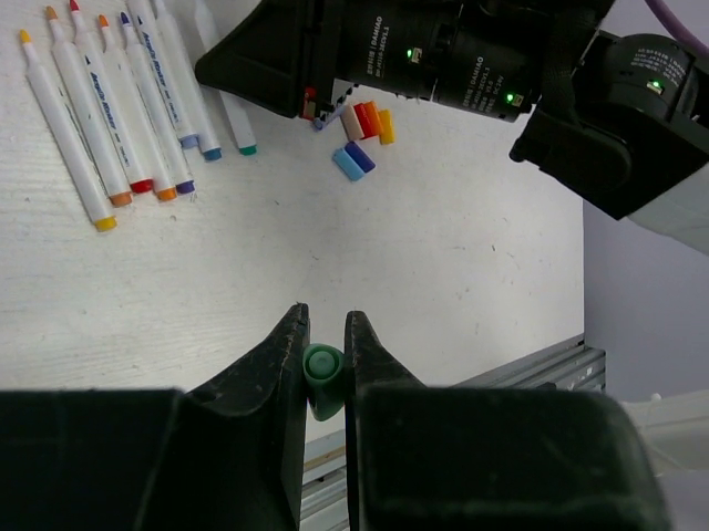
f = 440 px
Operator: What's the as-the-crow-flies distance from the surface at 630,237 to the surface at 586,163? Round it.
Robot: 61 cm
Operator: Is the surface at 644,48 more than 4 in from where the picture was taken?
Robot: yes
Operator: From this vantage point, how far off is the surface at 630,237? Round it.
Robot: 71 cm
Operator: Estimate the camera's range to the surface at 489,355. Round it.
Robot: 54 cm
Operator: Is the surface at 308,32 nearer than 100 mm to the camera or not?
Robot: no
